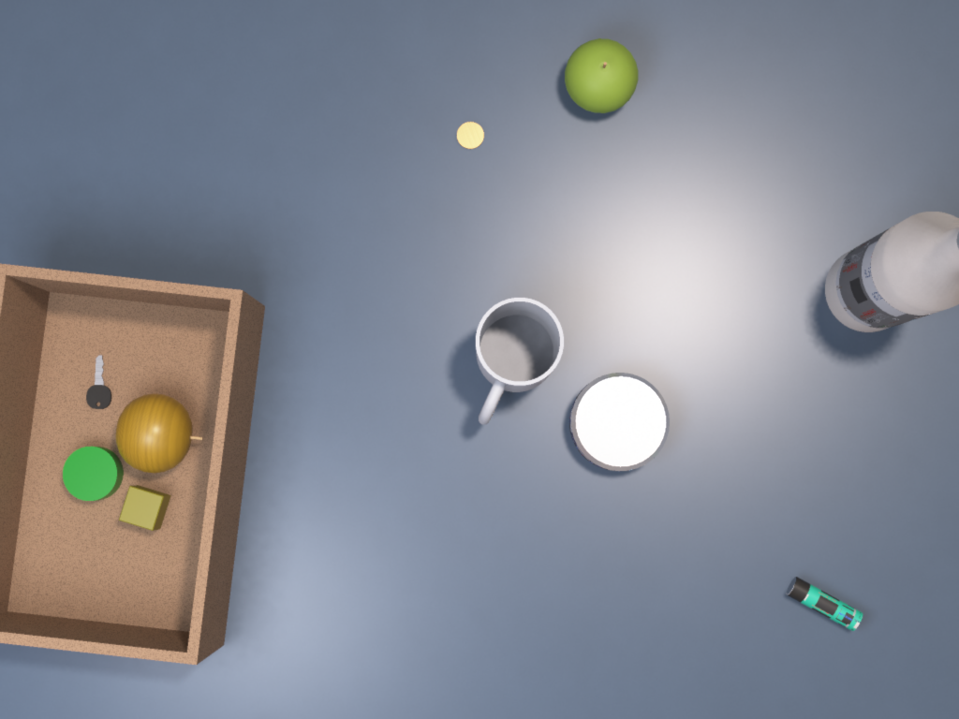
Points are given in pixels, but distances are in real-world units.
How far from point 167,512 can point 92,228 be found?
26.2 cm

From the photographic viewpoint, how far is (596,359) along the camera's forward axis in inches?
49.78

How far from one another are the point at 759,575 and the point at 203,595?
0.480 metres

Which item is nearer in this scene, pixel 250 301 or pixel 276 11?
pixel 250 301

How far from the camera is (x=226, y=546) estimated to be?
47.36 inches

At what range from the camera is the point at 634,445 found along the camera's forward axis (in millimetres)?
1224

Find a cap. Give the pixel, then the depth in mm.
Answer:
(93, 473), 1233 mm

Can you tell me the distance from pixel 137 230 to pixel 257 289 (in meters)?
0.120

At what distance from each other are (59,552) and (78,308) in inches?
8.49

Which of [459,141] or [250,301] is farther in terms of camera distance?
[459,141]

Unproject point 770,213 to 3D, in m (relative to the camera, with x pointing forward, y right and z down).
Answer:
(1.273, 0.260, -0.130)

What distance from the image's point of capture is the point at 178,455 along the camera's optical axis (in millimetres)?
1209

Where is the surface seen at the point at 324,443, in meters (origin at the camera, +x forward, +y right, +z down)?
(1.260, -0.137, 0.074)

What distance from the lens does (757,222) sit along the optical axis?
127.3 cm

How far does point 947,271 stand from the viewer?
103.2 cm

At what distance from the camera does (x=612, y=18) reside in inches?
50.62

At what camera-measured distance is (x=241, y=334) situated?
1.164 metres

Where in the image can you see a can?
(619, 421)
